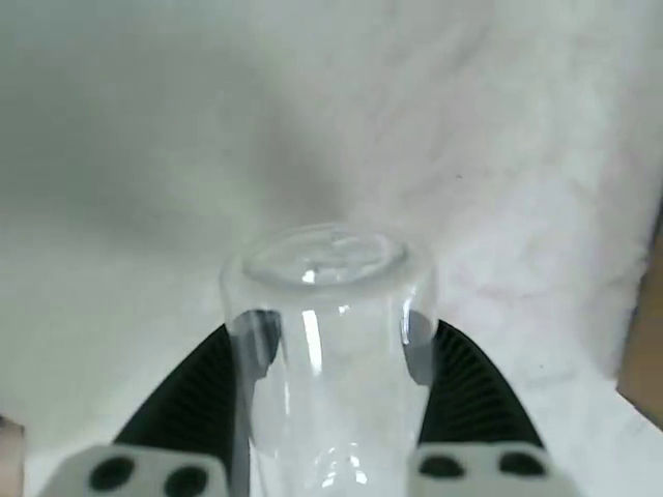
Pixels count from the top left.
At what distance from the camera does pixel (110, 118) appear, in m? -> 0.118 m
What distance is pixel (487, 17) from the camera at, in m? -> 0.138 m
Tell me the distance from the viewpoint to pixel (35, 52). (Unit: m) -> 0.110 m
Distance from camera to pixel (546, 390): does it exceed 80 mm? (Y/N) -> Y
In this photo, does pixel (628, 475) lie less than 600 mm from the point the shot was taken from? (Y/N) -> Y
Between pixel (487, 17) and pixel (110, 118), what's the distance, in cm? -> 10.9 cm
